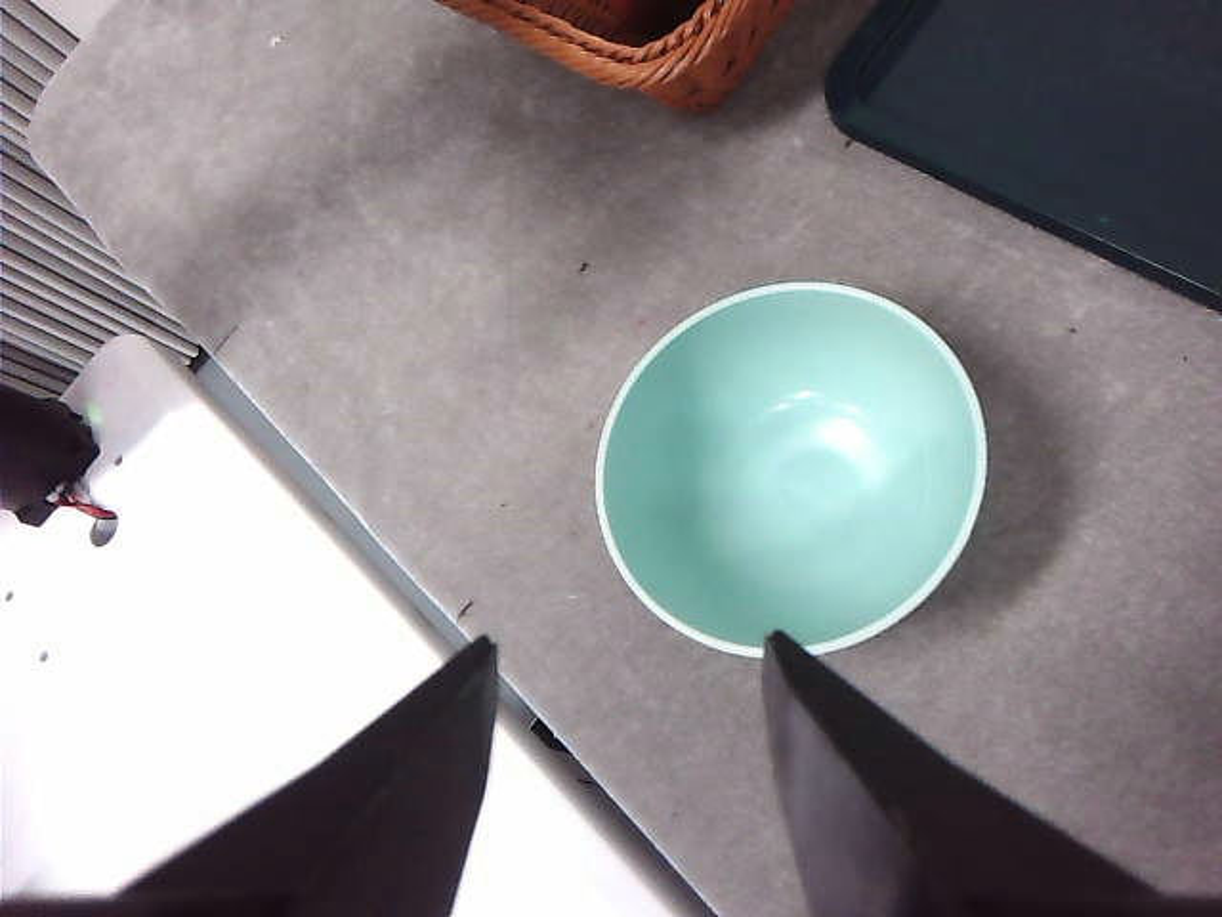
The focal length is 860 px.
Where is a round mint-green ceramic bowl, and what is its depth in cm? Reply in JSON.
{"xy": [793, 465], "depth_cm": 31.7}
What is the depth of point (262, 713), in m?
0.377
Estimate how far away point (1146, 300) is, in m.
0.289
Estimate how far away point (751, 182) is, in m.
0.363
